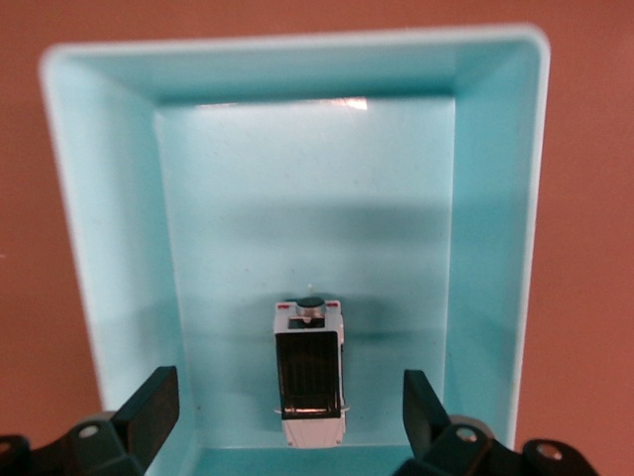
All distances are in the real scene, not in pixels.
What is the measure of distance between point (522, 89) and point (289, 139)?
15.5 cm

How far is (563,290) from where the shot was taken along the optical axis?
0.310m

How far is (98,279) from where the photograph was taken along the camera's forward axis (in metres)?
0.219

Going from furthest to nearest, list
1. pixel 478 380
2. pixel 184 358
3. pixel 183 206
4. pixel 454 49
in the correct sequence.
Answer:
pixel 184 358
pixel 183 206
pixel 478 380
pixel 454 49

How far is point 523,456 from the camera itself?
0.098 m

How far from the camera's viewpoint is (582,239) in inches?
11.86

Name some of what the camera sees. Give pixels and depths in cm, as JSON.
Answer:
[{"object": "jeep", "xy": [309, 372], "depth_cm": 26.4}]

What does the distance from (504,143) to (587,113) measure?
0.122 metres

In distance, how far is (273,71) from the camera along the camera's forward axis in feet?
0.711

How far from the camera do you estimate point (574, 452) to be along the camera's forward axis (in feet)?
0.317

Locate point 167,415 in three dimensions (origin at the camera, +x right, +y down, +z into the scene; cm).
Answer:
(-5.6, 6.5, 14.1)

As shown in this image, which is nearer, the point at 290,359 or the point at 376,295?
the point at 290,359

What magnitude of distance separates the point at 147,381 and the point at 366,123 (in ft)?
0.726

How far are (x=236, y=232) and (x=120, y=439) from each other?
19.9cm

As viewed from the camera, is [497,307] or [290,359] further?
[290,359]

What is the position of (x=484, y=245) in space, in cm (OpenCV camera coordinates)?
(10.7, 0.4, 24.6)

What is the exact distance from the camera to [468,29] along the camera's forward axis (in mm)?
270

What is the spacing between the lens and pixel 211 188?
0.292m
